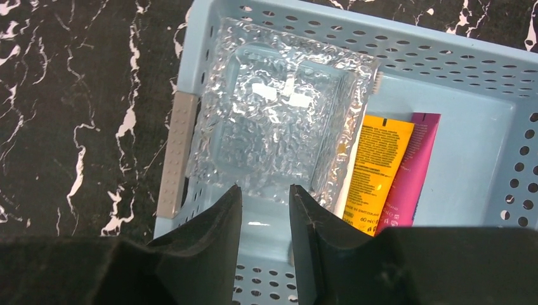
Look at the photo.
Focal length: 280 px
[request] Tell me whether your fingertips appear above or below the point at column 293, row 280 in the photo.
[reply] Above.
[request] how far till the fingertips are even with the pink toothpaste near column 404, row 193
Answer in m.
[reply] 0.037 m.
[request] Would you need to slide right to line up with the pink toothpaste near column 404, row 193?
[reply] Yep.
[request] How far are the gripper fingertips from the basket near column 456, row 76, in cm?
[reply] 19.1 cm.
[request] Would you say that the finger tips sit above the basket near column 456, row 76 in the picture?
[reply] Nope.
